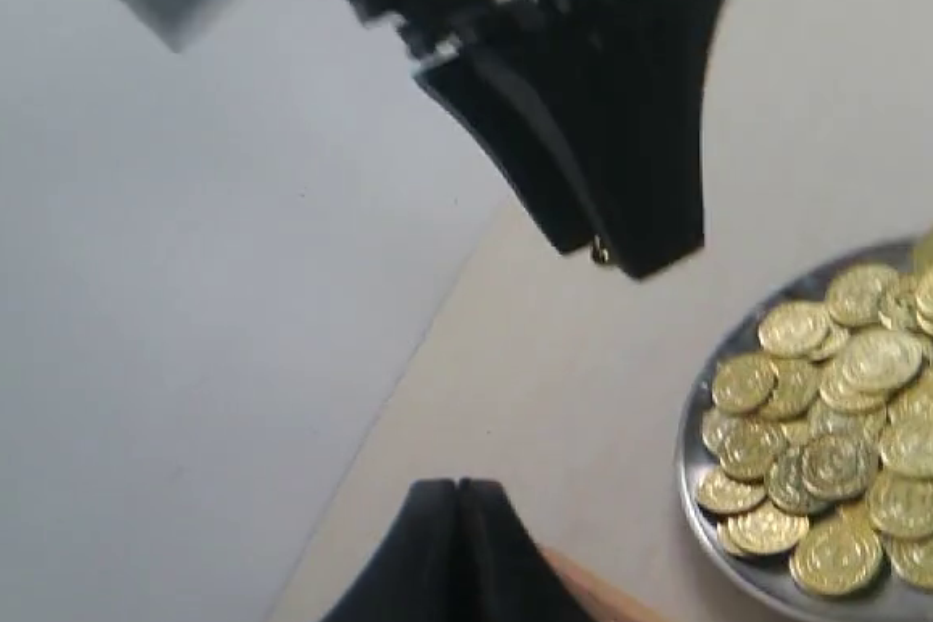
- the plate located at [895, 611] camera range (cm): 30.4
- the gold coin located at [837, 559] width (cm): 3.6
- the gold coin located at [837, 559] depth from viewpoint (cm): 32.8
